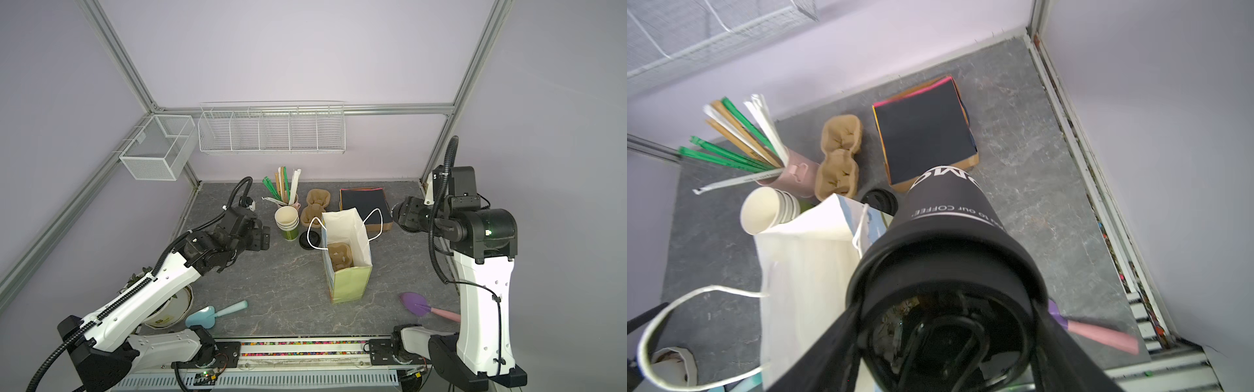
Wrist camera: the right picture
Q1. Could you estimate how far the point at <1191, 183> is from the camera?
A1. Roughly 31.6 centimeters from the viewpoint.

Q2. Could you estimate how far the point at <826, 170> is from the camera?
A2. Roughly 53.9 centimeters from the viewpoint.

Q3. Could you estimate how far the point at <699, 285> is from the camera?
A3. Roughly 58.1 centimeters from the viewpoint.

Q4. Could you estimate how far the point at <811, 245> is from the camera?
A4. Roughly 33.3 centimeters from the viewpoint.

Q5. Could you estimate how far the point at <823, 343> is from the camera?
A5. Roughly 6.1 centimeters from the viewpoint.

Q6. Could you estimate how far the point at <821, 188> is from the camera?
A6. Roughly 52.7 centimeters from the viewpoint.

